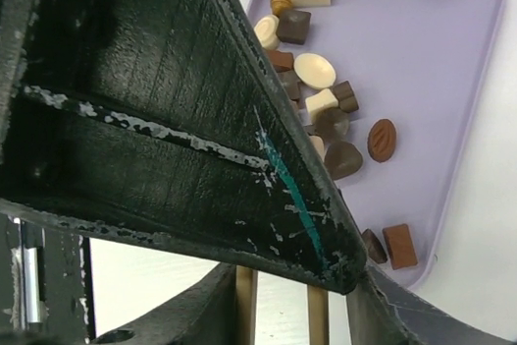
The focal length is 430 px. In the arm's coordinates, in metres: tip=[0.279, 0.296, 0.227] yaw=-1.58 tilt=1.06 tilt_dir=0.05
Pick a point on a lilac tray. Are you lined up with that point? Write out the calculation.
Lilac tray: at (402, 36)
Going straight down, the gripper lands at: (296, 255)
Error right in the picture ≈ 0.070 m
Error up in the picture ≈ 0.206 m
Picture right, in the arm's axes = (cos(yaw), sin(yaw)) = (cos(-1.58), sin(-1.58)) = (-0.009, -1.000)
Picture up, in the arm's axes = (-sin(yaw), cos(yaw)) = (1.000, -0.009)
Move = error right × picture right + error up × picture up = 0.070 × (-0.009, -1.000) + 0.206 × (1.000, -0.009) = (0.205, -0.072) m
New position = tip + move = (0.279, 0.296) + (0.205, -0.072) = (0.484, 0.224) m
Length of the move = √(0.205² + (-0.072)²) = 0.217 m
Lined up (within 0.02 m)? 0.217 ≥ 0.02, so no
